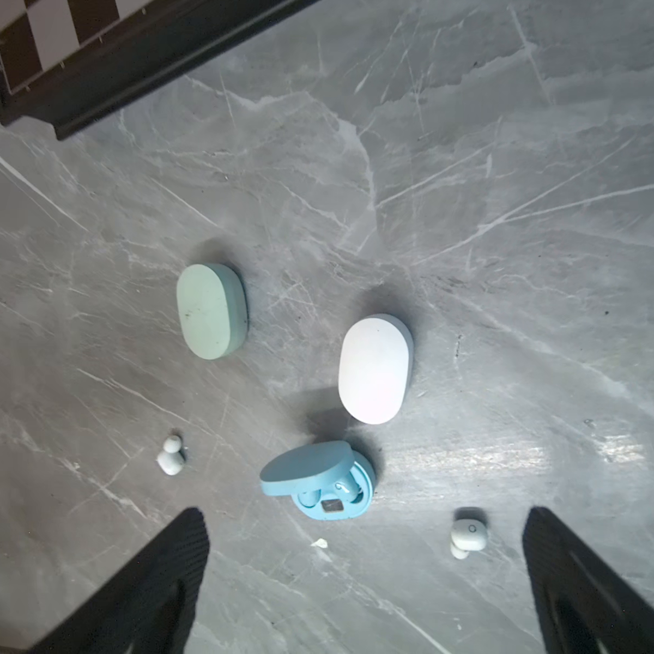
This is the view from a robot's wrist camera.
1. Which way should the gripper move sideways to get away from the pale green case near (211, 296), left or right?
right
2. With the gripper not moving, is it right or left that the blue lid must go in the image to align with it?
right
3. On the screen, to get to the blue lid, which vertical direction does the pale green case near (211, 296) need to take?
down
